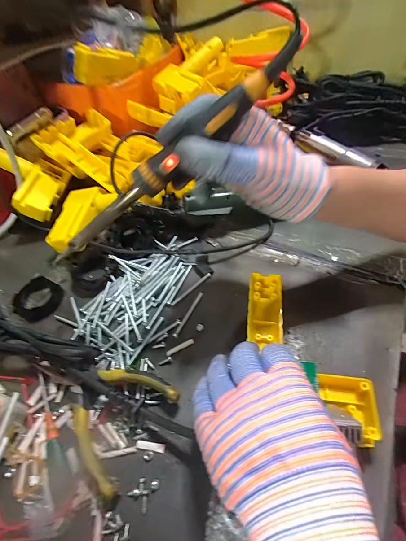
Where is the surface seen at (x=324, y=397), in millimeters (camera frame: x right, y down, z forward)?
(108, 112, 241)

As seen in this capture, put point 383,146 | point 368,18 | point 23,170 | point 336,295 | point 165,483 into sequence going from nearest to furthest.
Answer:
point 165,483, point 336,295, point 23,170, point 383,146, point 368,18

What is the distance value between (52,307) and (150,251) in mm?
140

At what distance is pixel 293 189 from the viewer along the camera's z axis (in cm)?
21.1

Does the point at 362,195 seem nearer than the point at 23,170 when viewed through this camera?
Yes

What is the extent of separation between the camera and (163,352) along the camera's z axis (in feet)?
0.949

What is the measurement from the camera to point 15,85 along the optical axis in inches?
19.44

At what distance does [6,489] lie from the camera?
0.749 ft

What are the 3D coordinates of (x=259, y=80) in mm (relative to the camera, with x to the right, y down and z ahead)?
(37, -123, 177)

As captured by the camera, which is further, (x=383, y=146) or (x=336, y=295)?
(x=383, y=146)

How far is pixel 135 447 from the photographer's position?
240 millimetres

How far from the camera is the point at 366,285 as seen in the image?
31.6 centimetres

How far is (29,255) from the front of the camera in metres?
0.410

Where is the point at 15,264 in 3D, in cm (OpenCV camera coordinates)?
(-27.6, -0.8, 40.2)

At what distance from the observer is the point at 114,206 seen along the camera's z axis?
22.4 centimetres

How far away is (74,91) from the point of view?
19.84 inches

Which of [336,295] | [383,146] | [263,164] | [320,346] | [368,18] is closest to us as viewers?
[263,164]

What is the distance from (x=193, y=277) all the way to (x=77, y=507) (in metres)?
0.239

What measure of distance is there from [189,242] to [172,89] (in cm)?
30.6

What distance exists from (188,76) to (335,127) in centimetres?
27.4

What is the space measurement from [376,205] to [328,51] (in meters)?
0.495

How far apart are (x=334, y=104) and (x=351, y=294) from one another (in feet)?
1.189

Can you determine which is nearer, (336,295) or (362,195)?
(362,195)
